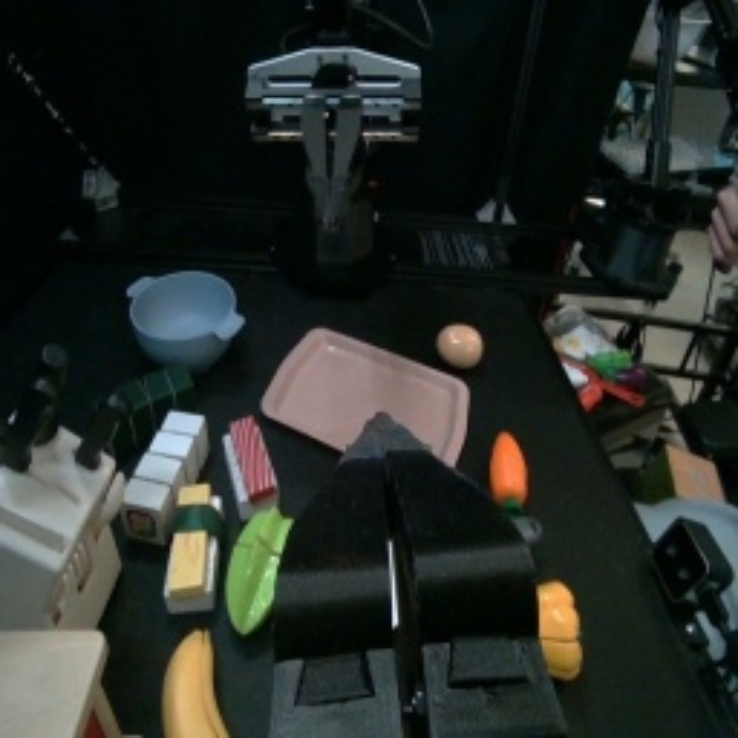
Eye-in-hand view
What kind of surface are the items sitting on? They are on a black tabletop.
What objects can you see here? There is a bowl, a pink tray, an egg, a carrot, a banana, a green leaf, toy sushi pieces, a knife block, an orange-yellow pepper-like item and some robot equipment.
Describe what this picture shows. A black gripper reaches over a table of toy food and kitchen items, with another robot arm standing at the far side.
what's the real distance the banana at pixel (x=188, y=693) to point (x=560, y=537)
Tell me briefly. They're about 32.1 cm apart.
Estimate depth: the carrot at pixel (x=505, y=468). Tell me briefly. It's about 42.3 cm away.
